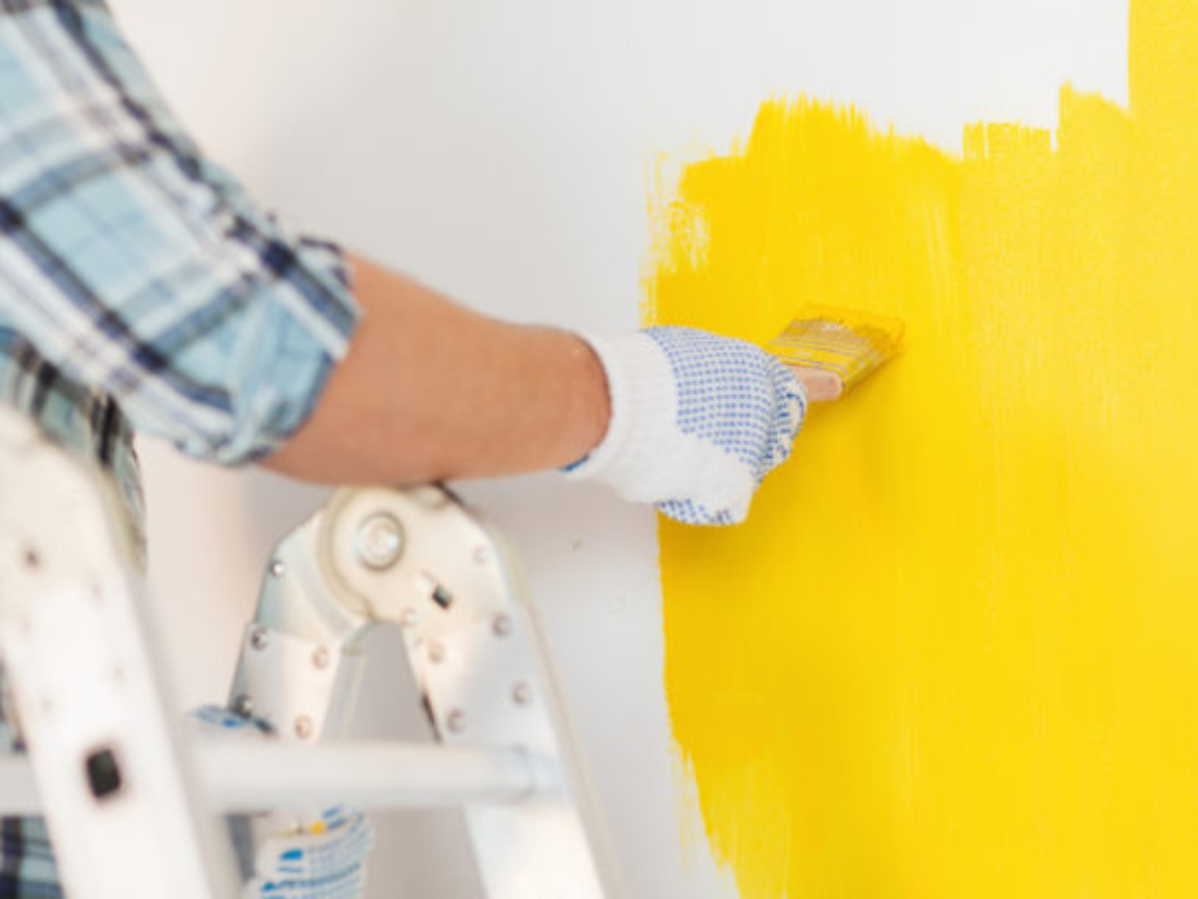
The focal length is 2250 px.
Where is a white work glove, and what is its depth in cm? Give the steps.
Position in the image: (692, 421)
Edge pixels: (564, 468), (804, 421)
Size in pixels = √((804 − 564)² + (468 − 421)²) = 245 px
Physical size ≈ 13.9 cm
Distance from the camera = focal length × physical size / size in pixels = 2250 × 13.9 / 245 = 127.7 cm
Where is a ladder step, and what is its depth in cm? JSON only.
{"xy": [271, 776], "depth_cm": 98.7}
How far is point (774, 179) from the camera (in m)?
1.530
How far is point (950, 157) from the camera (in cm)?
145.0
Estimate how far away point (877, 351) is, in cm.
145.7
